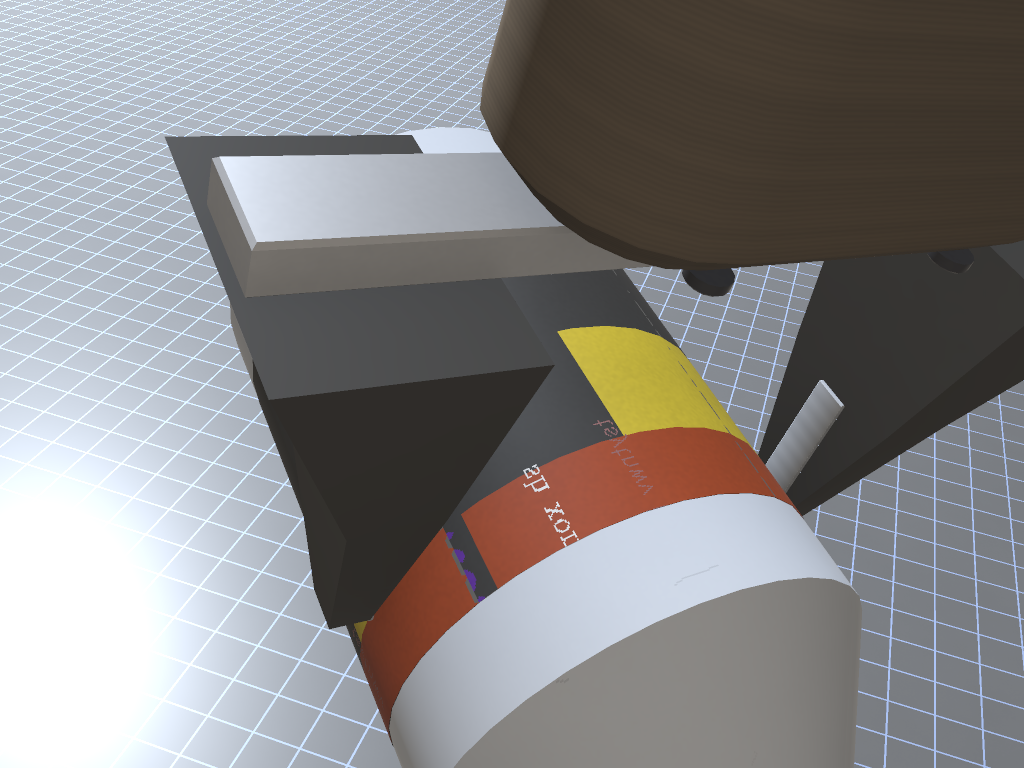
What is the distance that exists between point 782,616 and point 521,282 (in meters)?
0.06

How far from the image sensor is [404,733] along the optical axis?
0.14 meters

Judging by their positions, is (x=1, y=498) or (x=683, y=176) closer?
(x=683, y=176)

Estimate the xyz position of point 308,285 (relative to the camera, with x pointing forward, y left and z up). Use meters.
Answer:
(0.096, 0.018, 0.009)

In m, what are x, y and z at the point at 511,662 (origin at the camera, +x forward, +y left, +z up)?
(0.132, 0.000, -0.033)

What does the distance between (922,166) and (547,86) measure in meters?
0.04

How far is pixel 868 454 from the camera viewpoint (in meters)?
0.16

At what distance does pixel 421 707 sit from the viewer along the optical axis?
0.14 m

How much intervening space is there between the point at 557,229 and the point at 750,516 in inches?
2.20

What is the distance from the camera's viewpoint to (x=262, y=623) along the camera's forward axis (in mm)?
494

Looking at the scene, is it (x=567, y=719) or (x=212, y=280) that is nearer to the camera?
(x=567, y=719)

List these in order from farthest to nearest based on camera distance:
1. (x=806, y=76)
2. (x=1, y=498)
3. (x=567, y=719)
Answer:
1. (x=1, y=498)
2. (x=567, y=719)
3. (x=806, y=76)

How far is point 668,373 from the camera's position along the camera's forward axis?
16.0cm

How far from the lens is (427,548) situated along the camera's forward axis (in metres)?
0.14

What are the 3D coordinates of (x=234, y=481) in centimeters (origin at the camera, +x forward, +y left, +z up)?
(57.2, 14.3, -5.0)

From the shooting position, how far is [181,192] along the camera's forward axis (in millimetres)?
844

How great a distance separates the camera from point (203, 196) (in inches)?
4.05

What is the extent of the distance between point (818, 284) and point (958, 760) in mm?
381

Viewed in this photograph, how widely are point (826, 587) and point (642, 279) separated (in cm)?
67.6

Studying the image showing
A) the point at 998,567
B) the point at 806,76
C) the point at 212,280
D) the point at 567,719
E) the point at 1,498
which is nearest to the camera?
the point at 806,76

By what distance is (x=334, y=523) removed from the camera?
4.83 inches

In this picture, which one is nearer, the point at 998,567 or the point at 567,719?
the point at 567,719
